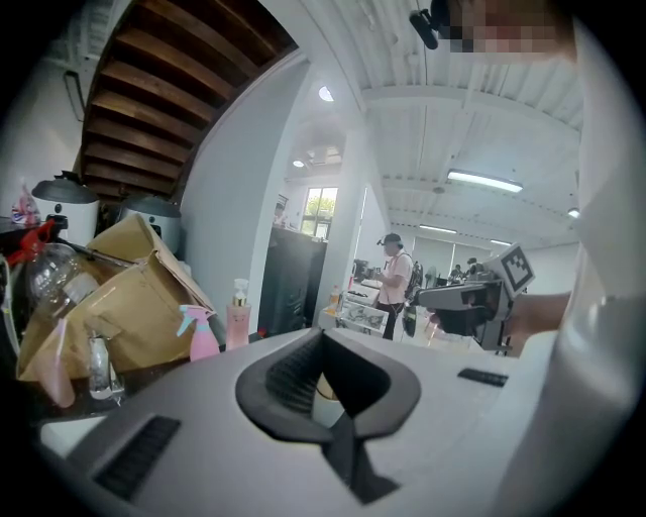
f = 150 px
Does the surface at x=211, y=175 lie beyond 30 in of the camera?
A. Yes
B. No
A
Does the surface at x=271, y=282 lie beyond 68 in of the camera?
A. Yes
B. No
B
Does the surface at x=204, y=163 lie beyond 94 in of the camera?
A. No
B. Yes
A
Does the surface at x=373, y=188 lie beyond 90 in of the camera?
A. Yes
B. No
A
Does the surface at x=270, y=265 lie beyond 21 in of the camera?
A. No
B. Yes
B
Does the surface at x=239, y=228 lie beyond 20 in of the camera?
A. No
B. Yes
B
